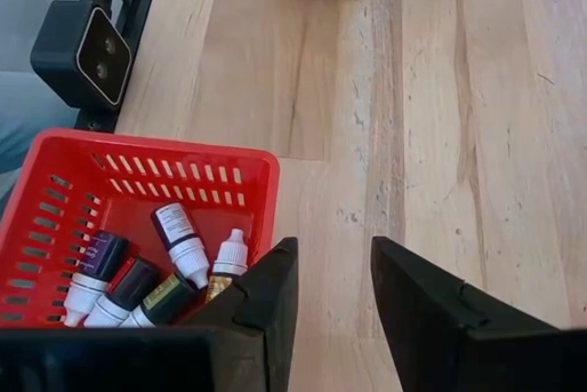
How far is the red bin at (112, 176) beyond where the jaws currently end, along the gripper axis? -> roughly 87 mm
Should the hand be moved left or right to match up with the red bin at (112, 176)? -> left
